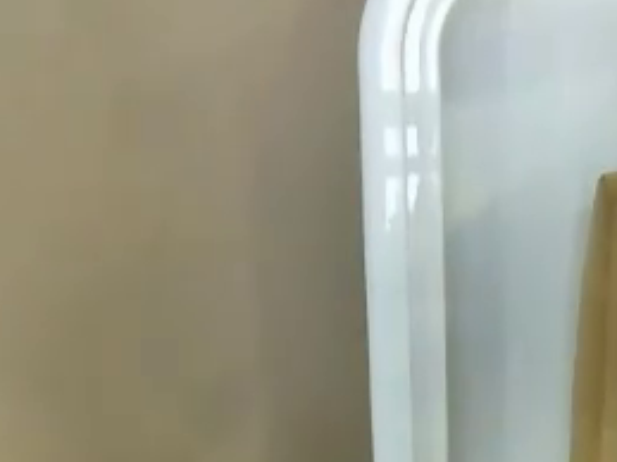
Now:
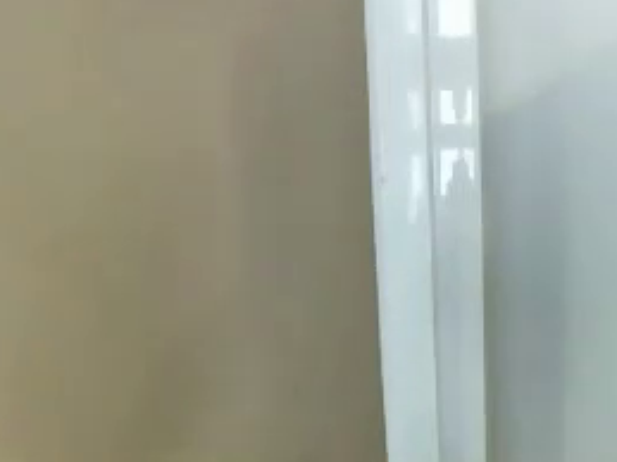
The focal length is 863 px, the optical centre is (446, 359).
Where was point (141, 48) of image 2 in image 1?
[181, 166]
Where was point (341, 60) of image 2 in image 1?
[338, 183]
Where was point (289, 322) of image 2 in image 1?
[294, 380]
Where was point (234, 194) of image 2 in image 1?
[254, 281]
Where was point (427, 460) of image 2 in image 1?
out of view
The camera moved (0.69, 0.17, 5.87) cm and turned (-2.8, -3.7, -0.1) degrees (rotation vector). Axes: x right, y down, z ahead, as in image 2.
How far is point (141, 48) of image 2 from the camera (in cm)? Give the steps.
In image 1: (181, 166)
Lens distortion: too large to triangulate
Estimated depth: about 16.6 cm
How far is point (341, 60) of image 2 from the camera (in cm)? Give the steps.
In image 1: (338, 183)
Lens distortion: too large to triangulate
Estimated depth: about 16.4 cm
